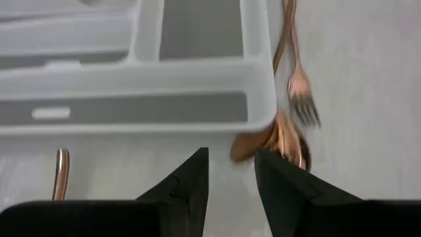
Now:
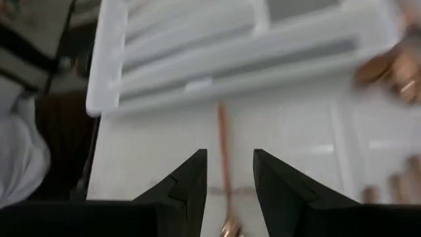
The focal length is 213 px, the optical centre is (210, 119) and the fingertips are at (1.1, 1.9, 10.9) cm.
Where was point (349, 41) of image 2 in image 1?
[240, 95]
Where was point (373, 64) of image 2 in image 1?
[248, 140]
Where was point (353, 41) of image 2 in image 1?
[244, 97]
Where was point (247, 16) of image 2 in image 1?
[124, 41]
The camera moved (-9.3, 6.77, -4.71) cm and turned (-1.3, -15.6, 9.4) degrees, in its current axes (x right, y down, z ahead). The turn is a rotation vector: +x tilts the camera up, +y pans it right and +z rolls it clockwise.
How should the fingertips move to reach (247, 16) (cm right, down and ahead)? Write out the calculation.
In image 1: (124, 41)
Lens distortion: small
With the camera's turn undone = (124, 41) rotated by (1.3, 15.6, -9.4) degrees = (175, 51)
Shift in x = 175 − 247 = -72 px
Pixels from centre = 175 − 210 = -35 px
Depth = (focal length × move right − pixels from centre × move ahead) ÷ shift = (213 × (-9.3) − (-35) × (-4.71)) ÷ (-72) = (-1980.9 − 164.85) ÷ (-72) = -2145.75 ÷ (-72) = 29.8 cm
Right of the camera = (x − centre x) × depth ÷ focal length = (247 − 210) × 29.8 ÷ 213 = 5.2 cm
Down from the camera = (y − centre y) × depth ÷ focal length = (16 − 119) × 29.8 ÷ 213 = -14.4 cm
Offset = (right, down, depth) − fingertips = (5.2, -14.4, 29.8) − (1.1, 1.9, 10.9) = (4.1, -16.3, 18.9) cm
Would the fingertips close on that exact spot? no
